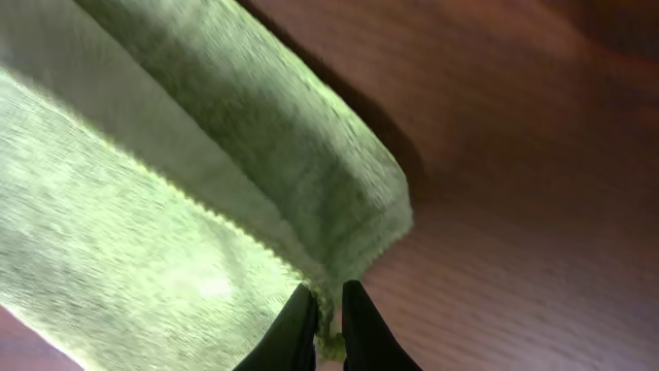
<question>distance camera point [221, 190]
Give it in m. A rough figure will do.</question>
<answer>About 0.12 metres.</answer>
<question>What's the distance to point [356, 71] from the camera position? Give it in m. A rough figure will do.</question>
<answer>Around 0.11 metres.</answer>
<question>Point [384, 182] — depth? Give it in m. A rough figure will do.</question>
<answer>Somewhere near 0.12 metres.</answer>
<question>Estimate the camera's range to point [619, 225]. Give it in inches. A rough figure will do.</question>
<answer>It's roughly 5 inches from the lens.</answer>
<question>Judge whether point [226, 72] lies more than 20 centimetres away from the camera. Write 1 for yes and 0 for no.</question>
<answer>0</answer>
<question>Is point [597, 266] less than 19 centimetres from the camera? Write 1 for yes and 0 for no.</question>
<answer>1</answer>
